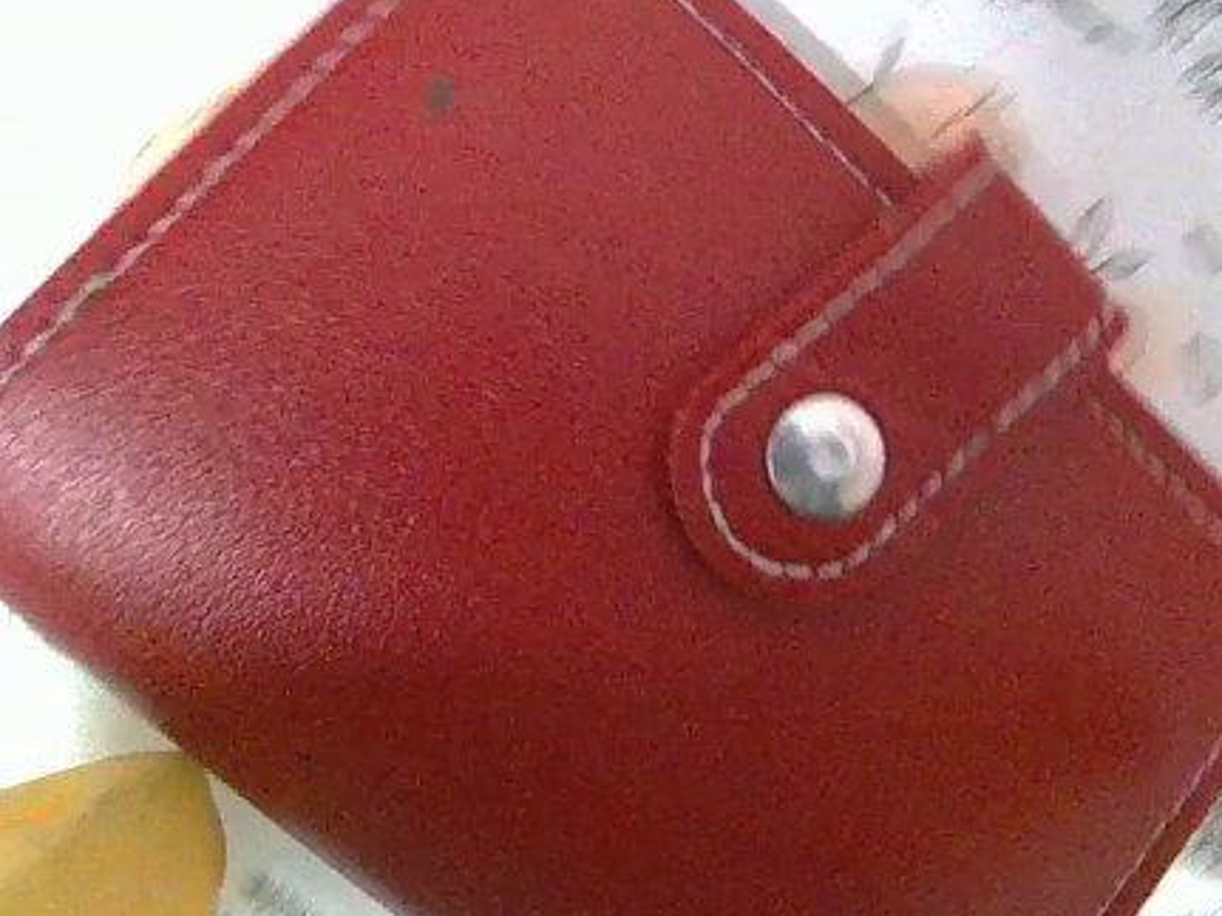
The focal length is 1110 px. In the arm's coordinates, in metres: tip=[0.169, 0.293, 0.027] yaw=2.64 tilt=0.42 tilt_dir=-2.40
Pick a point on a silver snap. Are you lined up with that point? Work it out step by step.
Silver snap: pixel (823, 455)
Spot straight below the gripper: (748, 798)
Error right in the image ≈ 0.006 m
Error up in the image ≈ 0.029 m
Image right, in the arm's axes = (cos(yaw), sin(yaw)) = (cos(2.64), sin(2.64)) = (-0.877, 0.481)
Image up, in the arm's axes = (-sin(yaw), cos(yaw)) = (-0.481, -0.877)
Move = error right · image right + error up · image up = 0.006 · (-0.877, 0.481) + 0.029 · (-0.481, -0.877) = (-0.019, -0.023) m
Target = tip + move = (0.169, 0.293) + (-0.019, -0.023) = (0.150, 0.270) m
Distance to move = √((-0.019)² + (-0.023)²) = 0.030 m
Lined up (within 0.02 m)? 0.030 ≥ 0.02, so no
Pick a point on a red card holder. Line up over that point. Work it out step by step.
Red card holder: pixel (375, 455)
Spot straight below the gripper: (748, 798)
Error right in the image ≈ -0.029 m
Error up in the image ≈ 0.030 m
Image right, in the arm's axes = (cos(yaw), sin(yaw)) = (cos(2.64), sin(2.64)) = (-0.877, 0.481)
Image up, in the arm's axes = (-sin(yaw), cos(yaw)) = (-0.481, -0.877)
Move = error right · image right + error up · image up = -0.029 · (-0.877, 0.481) + 0.030 · (-0.481, -0.877) = (0.011, -0.040) m
Target = tip + move = (0.169, 0.293) + (0.011, -0.040) = (0.180, 0.253) m
Distance to move = √(0.011² + (-0.040)²) = 0.041 m
Lined up already (within 0.02 m)? 0.041 ≥ 0.02, so no
